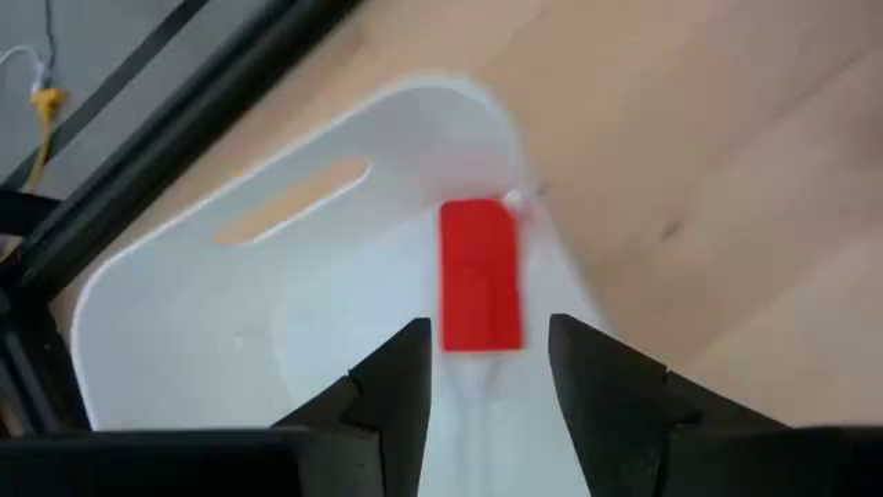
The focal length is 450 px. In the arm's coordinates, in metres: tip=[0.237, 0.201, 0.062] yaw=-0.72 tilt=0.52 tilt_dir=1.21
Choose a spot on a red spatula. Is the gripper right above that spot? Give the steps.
Red spatula: at (482, 274)
Spot straight below the gripper: (506, 325)
Error right in the picture: about -0.010 m
Error up in the picture: about 0.020 m
Picture right, in the arm's axes = (cos(yaw), sin(yaw)) = (cos(-0.72), sin(-0.72)) = (0.752, -0.659)
Picture up, in the arm's axes = (-sin(yaw), cos(yaw)) = (0.659, 0.752)
Move = error right * picture right + error up * picture up = -0.010 * (0.752, -0.659) + 0.020 * (0.659, 0.752) = (0.006, 0.022) m
Goal = tip + move = (0.237, 0.201) + (0.006, 0.022) = (0.243, 0.223) m
Distance to move = sqrt(0.006^2 + 0.022^2) = 0.023 m
Lined up (within 0.02 m)? 0.023 >= 0.02, so no
